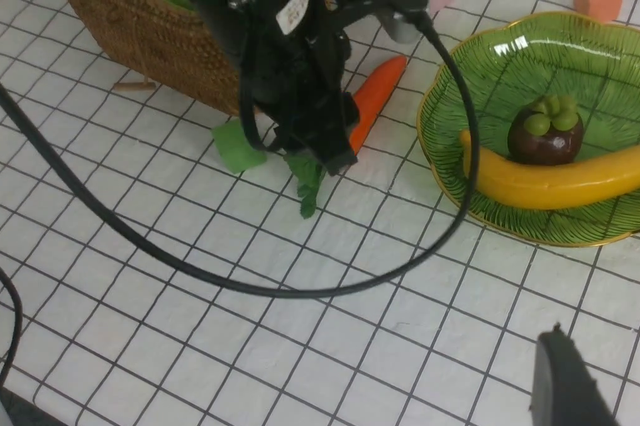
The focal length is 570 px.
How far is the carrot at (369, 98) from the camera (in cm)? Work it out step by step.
True size ≈ 2.9 cm
Edges: (357, 91), (383, 106)
Apparent size = √((383 - 357)² + (106 - 91)²) = 30 px
Depth = focal length · true size / apparent size = 570 · 2.9 / 30 = 55.1 cm
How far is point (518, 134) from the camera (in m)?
0.489
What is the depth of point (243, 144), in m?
0.533
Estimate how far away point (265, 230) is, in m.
0.527
